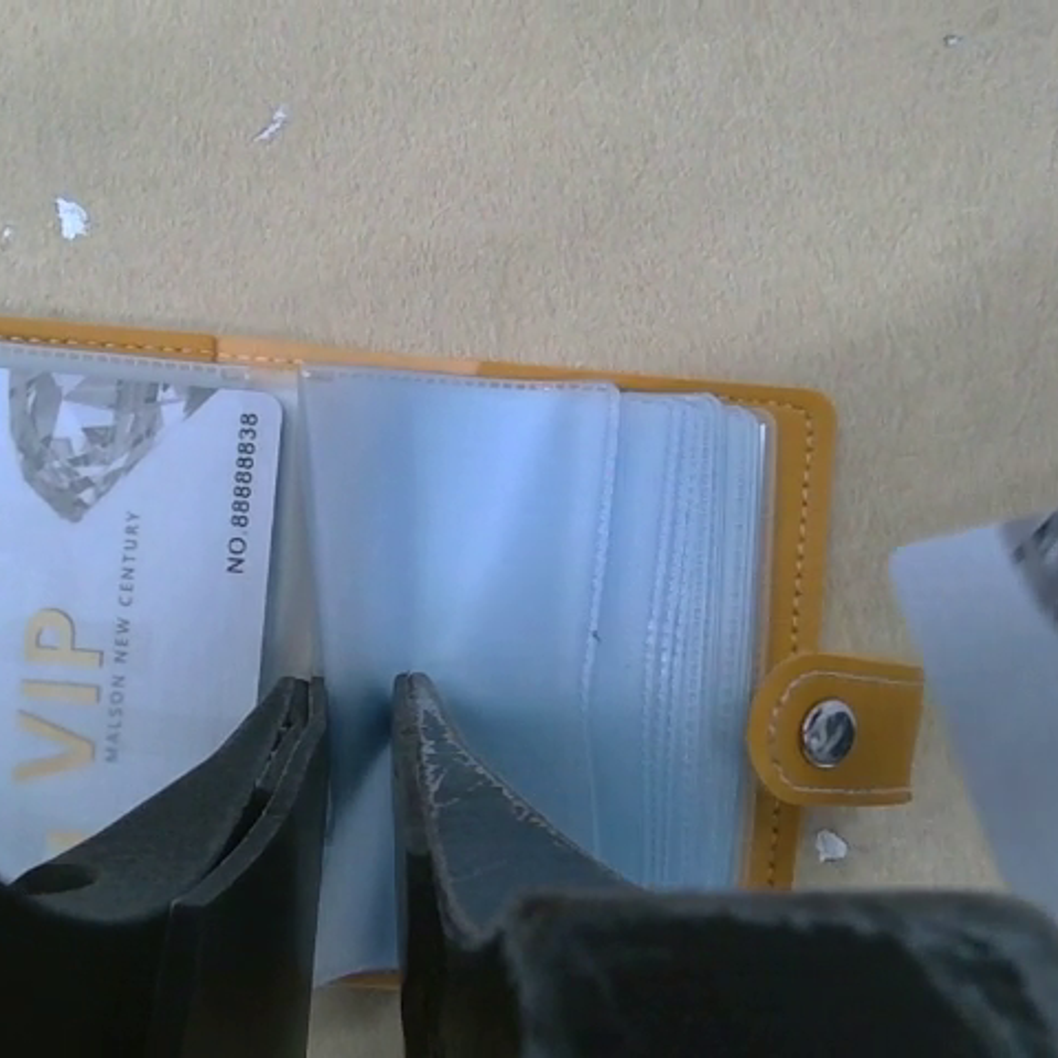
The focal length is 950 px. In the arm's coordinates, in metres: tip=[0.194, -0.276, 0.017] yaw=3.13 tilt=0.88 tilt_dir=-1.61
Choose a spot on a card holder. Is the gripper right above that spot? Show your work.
Card holder: at (799, 532)
Going straight down, the gripper lands at: (359, 698)
Error right in the picture ≈ 0.073 m
Error up in the picture ≈ 0.027 m
Picture right, in the arm's axes = (cos(yaw), sin(yaw)) = (cos(3.13), sin(3.13)) = (-1.000, 0.012)
Picture up, in the arm's axes = (-sin(yaw), cos(yaw)) = (-0.012, -1.000)
Move = error right × picture right + error up × picture up = 0.073 × (-1.000, 0.012) + 0.027 × (-0.012, -1.000) = (-0.073, -0.026) m
Goal = tip + move = (0.194, -0.276) + (-0.073, -0.026) = (0.121, -0.302) m
Length of the move = √((-0.073)² + (-0.026)²) = 0.077 m
Lined up (within 0.02 m)? 0.077 ≥ 0.02, so no
